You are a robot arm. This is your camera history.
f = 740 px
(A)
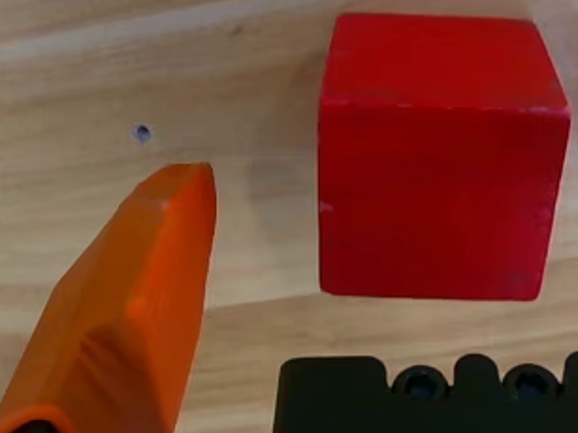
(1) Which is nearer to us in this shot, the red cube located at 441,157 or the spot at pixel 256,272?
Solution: the red cube located at 441,157
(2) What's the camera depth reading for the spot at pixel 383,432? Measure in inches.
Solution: 2.8 inches
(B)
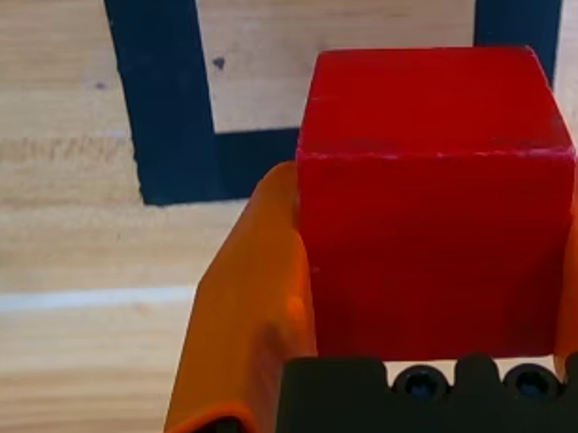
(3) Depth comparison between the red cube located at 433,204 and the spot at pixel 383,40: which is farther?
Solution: the spot at pixel 383,40
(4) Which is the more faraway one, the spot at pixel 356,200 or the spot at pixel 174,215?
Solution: the spot at pixel 174,215
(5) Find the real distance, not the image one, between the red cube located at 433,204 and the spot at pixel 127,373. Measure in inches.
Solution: 5.9 inches
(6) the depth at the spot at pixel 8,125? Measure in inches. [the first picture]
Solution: 6.8 inches
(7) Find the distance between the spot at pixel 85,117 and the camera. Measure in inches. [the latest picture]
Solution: 7.1 inches
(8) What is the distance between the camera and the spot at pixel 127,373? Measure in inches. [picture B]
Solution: 9.0 inches
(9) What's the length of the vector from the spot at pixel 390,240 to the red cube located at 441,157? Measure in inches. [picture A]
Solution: 0.7 inches
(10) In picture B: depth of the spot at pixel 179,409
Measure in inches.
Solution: 3.6 inches
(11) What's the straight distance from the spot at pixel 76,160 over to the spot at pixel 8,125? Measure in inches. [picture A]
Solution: 0.6 inches
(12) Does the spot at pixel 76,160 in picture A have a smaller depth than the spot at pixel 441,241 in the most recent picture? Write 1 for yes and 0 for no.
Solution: 0
